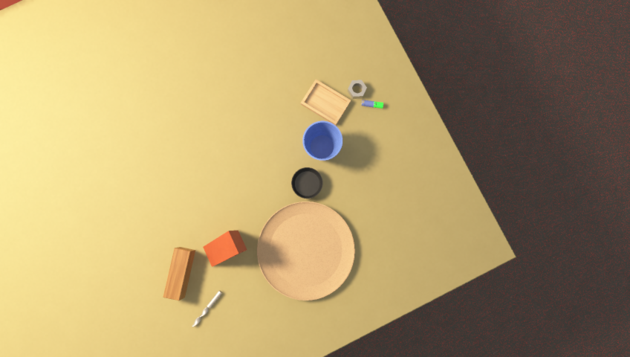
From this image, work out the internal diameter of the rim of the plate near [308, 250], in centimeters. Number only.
21.7

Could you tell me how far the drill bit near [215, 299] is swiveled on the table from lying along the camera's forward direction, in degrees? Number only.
39

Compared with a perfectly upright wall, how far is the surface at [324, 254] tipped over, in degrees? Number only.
90

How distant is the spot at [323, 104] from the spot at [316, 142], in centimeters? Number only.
9.2

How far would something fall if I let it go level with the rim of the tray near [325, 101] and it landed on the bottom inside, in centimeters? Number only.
0.9

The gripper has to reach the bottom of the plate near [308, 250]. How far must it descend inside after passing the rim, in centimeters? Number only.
1.2

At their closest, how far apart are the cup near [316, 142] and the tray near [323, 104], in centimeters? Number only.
2.8

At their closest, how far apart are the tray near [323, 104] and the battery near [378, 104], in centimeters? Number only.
2.5

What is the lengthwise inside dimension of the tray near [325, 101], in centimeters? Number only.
8.5

